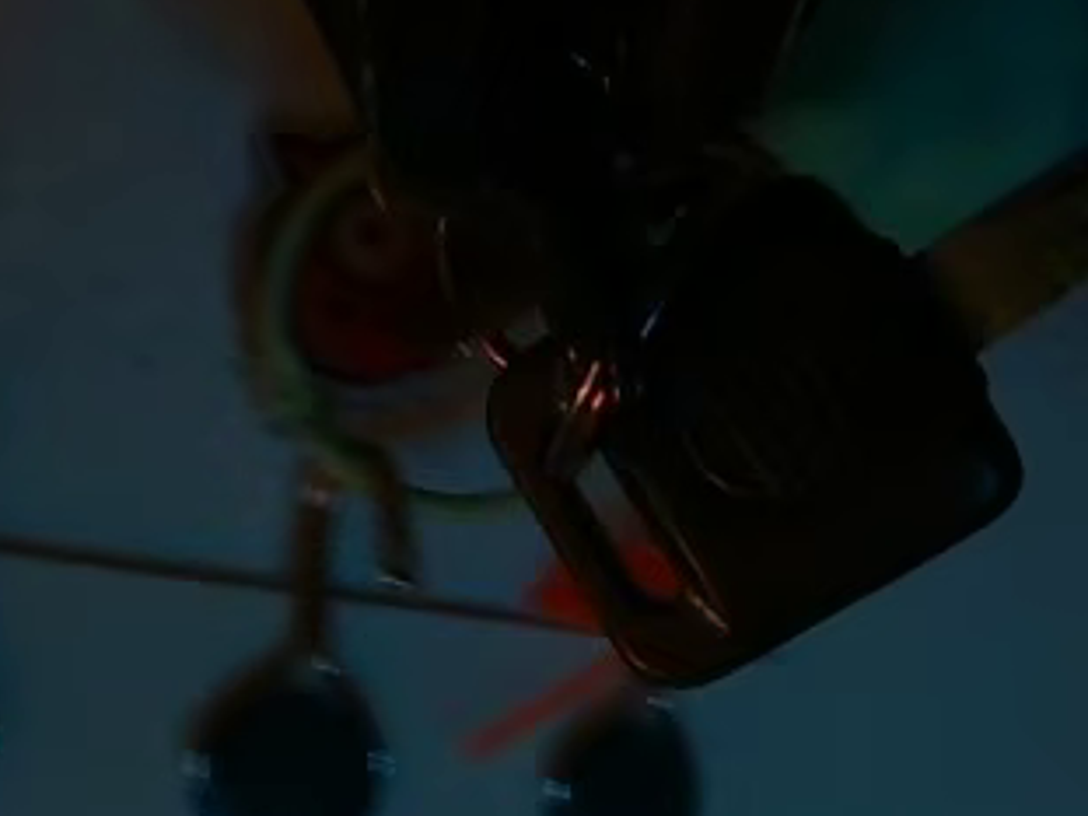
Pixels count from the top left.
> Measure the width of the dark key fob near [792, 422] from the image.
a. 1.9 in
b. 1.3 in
b. 1.3 in
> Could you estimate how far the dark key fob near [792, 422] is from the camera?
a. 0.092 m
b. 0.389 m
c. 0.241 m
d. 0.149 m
a. 0.092 m
